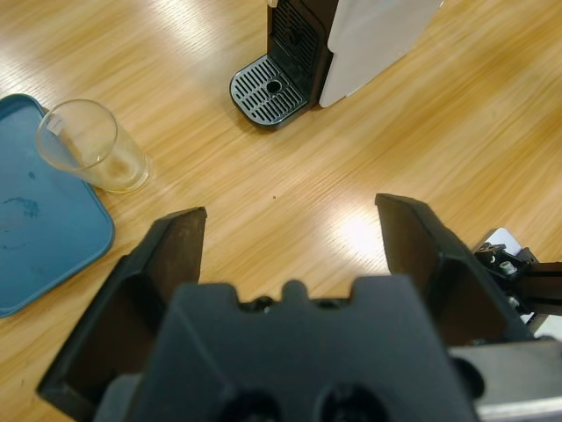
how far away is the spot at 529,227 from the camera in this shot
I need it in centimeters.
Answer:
35.6
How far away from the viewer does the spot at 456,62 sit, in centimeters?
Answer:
39.0
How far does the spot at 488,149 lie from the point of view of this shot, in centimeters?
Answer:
37.0
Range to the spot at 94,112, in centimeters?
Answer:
26.0
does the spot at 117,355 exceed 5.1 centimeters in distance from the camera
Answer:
yes
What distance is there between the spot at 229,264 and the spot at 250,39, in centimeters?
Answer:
31.3
